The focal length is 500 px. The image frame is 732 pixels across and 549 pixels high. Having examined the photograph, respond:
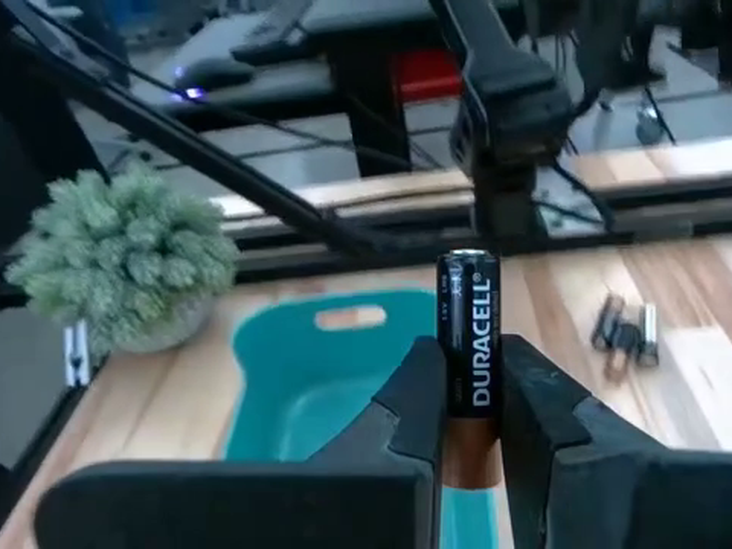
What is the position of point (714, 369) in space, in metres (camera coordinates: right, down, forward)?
(0.238, 0.065, 0.314)

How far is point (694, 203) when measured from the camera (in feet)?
1.435

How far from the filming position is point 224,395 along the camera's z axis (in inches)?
15.09

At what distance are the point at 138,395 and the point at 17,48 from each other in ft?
0.858

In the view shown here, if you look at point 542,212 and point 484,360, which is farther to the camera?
point 542,212

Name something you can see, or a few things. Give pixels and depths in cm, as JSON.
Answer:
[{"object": "black-and-copper Duracell battery", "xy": [467, 328], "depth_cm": 9.4}]

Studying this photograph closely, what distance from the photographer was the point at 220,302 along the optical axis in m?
0.472

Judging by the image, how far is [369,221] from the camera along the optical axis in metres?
0.499

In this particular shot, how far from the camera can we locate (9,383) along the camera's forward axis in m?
0.439

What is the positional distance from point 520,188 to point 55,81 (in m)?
0.364

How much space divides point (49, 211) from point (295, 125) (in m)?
0.455

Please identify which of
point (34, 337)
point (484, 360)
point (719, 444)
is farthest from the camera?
point (34, 337)

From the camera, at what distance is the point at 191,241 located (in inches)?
14.70

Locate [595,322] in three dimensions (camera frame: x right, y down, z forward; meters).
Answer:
(0.178, 0.037, 0.368)

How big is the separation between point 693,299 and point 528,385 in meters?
0.370

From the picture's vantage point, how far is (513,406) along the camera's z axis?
0.253ft

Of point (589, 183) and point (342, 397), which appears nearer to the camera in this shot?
point (342, 397)

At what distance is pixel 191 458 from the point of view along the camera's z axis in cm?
34.5
